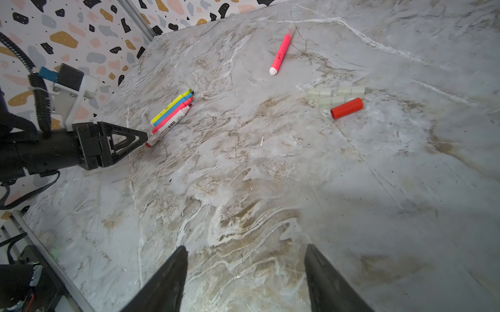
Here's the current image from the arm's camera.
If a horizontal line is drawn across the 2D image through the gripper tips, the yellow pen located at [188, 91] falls above it.
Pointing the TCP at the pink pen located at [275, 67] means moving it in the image up.
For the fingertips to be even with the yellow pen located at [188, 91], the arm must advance 383 millimeters.
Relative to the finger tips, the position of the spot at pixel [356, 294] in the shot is lower.
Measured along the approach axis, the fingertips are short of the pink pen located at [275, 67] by 310 millimeters.
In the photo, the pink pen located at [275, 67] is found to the right of the gripper.
